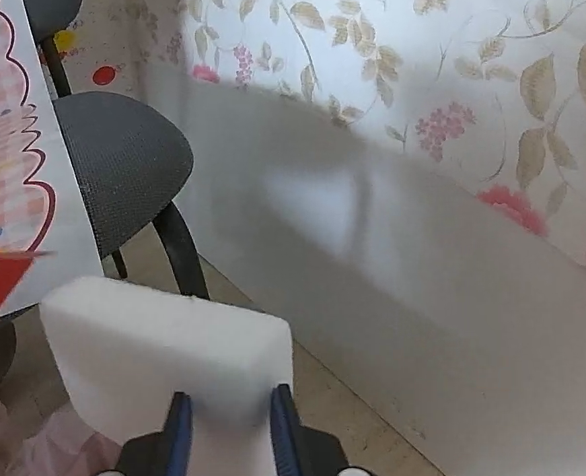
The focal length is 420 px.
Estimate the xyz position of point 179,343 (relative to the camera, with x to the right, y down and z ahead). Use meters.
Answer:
(-0.032, 0.030, 0.112)

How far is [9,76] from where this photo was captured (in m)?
0.406

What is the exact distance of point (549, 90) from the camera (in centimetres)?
28.4

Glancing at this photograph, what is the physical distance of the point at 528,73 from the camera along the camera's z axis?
29.2 cm

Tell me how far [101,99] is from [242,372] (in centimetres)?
37.6

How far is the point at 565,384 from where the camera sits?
349 millimetres

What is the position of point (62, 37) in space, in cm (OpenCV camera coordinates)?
(-42.1, -41.4, 65.5)

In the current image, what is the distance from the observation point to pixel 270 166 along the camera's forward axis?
0.608 m

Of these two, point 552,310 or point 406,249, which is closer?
point 552,310

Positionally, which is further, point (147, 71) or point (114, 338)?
point (147, 71)

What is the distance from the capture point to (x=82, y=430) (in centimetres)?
28.9

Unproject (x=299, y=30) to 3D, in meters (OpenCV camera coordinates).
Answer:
(0.016, -0.251, 0.458)

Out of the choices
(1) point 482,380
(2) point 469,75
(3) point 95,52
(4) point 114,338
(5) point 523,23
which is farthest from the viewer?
(3) point 95,52

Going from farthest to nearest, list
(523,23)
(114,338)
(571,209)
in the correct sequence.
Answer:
(571,209) → (523,23) → (114,338)

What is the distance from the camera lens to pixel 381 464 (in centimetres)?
56.4

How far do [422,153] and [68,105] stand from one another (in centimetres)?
37.0

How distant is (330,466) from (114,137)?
274 mm

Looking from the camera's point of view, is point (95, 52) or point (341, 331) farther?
point (95, 52)

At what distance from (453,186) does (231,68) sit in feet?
1.195

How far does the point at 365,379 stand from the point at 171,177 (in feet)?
1.593

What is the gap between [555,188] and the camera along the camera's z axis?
311mm

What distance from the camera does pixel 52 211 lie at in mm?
208

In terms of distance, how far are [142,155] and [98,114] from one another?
0.387ft
